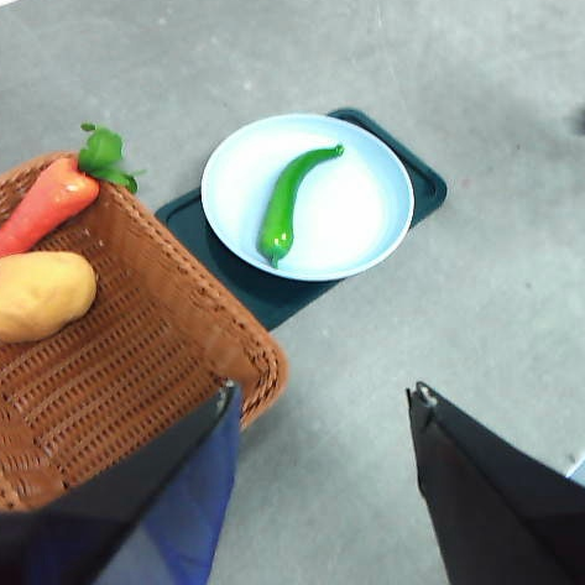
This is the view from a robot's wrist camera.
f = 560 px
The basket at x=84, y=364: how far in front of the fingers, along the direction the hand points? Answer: 274mm along the approach axis.
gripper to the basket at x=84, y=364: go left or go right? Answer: Left for the basket at x=84, y=364.
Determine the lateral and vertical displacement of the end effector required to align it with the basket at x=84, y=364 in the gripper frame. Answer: Shift 188mm to the left and 136mm down.
